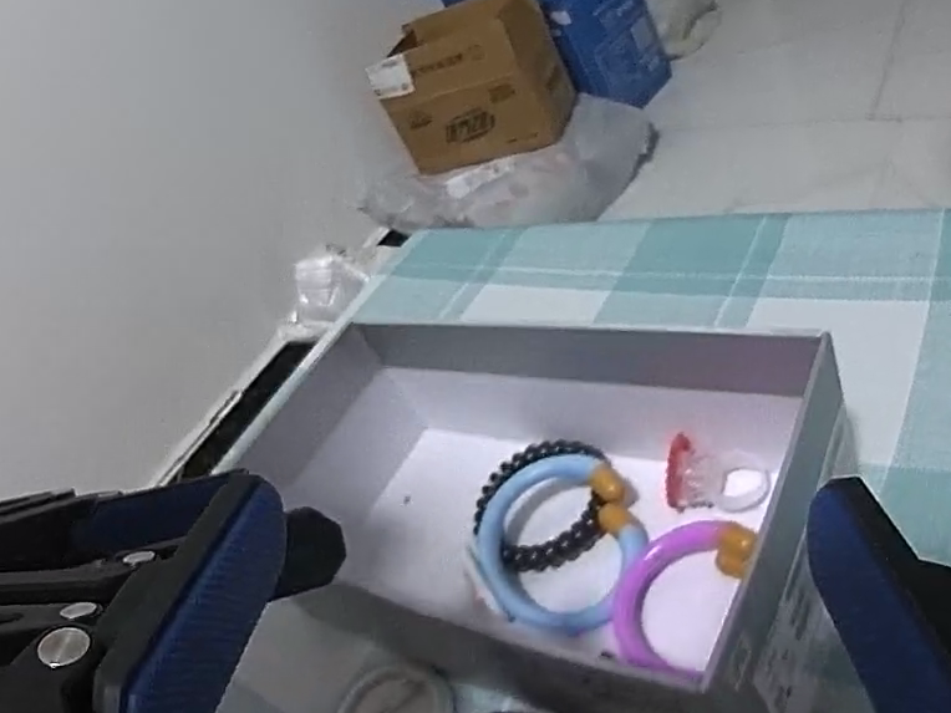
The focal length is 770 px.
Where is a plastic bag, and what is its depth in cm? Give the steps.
Location: (573, 178)
Edges: (404, 230), (653, 131)
Size in pixels = √((653 − 404)² + (230 − 131)²) = 268 px
Real size ≈ 44.2 cm
Distance from the camera = focal length × real size ÷ size in pixels = 770 × 44.2 ÷ 268 = 127.0 cm
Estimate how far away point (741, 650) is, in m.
0.135
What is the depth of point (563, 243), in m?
0.389
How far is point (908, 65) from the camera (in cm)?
120.1
